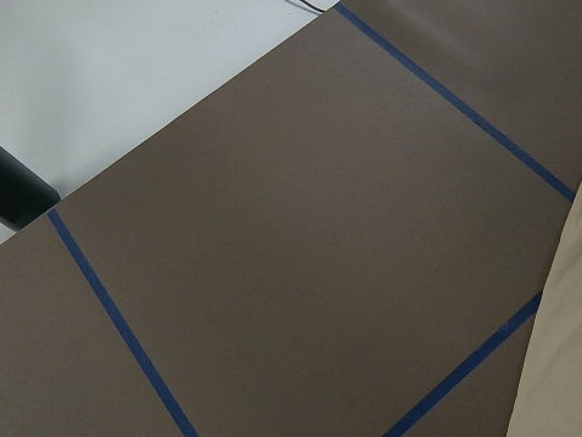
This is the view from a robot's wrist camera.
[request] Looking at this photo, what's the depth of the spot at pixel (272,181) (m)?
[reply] 0.586 meters
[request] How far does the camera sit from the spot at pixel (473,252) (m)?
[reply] 0.514 meters
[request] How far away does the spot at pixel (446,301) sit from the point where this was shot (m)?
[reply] 0.501 meters
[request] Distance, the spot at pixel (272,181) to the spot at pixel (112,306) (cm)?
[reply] 19.7 centimeters
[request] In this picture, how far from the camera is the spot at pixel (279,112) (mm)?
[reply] 621 millimeters
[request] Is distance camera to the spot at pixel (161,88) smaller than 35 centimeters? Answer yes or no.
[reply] No
